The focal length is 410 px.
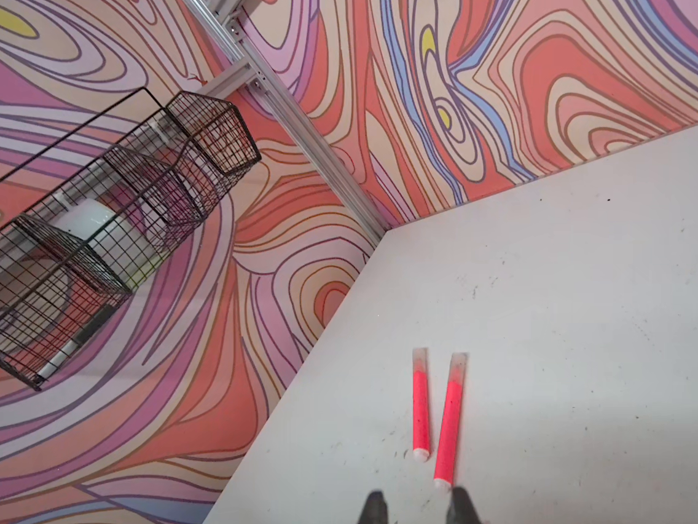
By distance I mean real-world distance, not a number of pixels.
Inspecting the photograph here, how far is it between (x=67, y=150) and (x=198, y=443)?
412 mm

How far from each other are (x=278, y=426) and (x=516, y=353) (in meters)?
0.36

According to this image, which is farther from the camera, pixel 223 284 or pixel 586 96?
pixel 223 284

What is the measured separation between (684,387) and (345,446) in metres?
0.34

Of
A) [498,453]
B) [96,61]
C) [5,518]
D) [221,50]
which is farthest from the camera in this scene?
[221,50]

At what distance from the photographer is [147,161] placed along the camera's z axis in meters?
0.64

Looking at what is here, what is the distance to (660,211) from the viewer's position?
371 millimetres

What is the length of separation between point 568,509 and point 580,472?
2.5 centimetres

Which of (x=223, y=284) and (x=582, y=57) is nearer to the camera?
(x=582, y=57)

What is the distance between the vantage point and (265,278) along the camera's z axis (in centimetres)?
74.4

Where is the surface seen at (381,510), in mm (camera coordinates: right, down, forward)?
(8, 51, 89)

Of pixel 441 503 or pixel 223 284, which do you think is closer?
pixel 441 503

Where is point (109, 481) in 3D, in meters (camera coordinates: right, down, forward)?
(-0.303, 0.267, 0.579)

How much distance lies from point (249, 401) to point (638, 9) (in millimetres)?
726

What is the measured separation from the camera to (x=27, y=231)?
1.780 feet

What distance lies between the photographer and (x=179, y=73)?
28.40 inches

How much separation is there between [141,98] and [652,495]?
75.3 cm

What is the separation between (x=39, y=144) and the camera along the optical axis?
599 mm

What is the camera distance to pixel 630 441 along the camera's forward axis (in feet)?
0.83

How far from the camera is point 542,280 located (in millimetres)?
424

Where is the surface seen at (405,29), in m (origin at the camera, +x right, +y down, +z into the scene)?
(0.086, -0.314, 0.604)

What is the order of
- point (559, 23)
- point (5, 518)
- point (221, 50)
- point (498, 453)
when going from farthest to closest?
1. point (221, 50)
2. point (5, 518)
3. point (559, 23)
4. point (498, 453)

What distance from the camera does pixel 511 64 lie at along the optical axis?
1.783 feet
